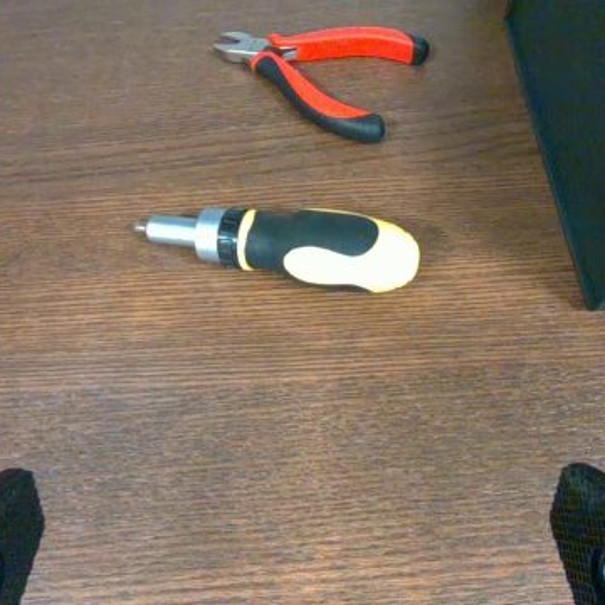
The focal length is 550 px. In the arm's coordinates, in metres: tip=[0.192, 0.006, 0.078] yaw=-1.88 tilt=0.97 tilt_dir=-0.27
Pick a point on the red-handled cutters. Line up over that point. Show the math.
Red-handled cutters: pixel (341, 46)
Where the gripper would land: (317, 549)
Gap right in the image: about 0.016 m
Gap up in the image: about 0.237 m
Image right, in the arm's axes = (cos(yaw), sin(yaw)) = (cos(-1.88), sin(-1.88)) = (-0.304, -0.953)
Image up, in the arm's axes = (-sin(yaw), cos(yaw)) = (0.953, -0.304)
Move = gap right * image right + gap up * image up = 0.016 * (-0.304, -0.953) + 0.237 * (0.953, -0.304) = (0.221, -0.087) m
Target = tip + move = (0.192, 0.006) + (0.221, -0.087) = (0.413, -0.081) m
Distance to move = sqrt(0.221^2 + (-0.087)^2) = 0.238 m
Already lined up (within 0.02 m)? 0.238 >= 0.02, so no
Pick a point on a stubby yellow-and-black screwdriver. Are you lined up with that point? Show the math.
Stubby yellow-and-black screwdriver: pixel (298, 247)
Where the gripper would land: (317, 549)
Gap right in the image: about -0.004 m
Gap up in the image: about 0.099 m
Image right, in the arm's axes = (cos(yaw), sin(yaw)) = (cos(-1.88), sin(-1.88)) = (-0.304, -0.953)
Image up, in the arm's axes = (-sin(yaw), cos(yaw)) = (0.953, -0.304)
Move = gap right * image right + gap up * image up = -0.004 * (-0.304, -0.953) + 0.099 * (0.953, -0.304) = (0.096, -0.026) m
Target = tip + move = (0.192, 0.006) + (0.096, -0.026) = (0.288, -0.020) m
Distance to move = sqrt(0.096^2 + (-0.026)^2) = 0.099 m
Lined up (within 0.02 m)? 0.099 >= 0.02, so no
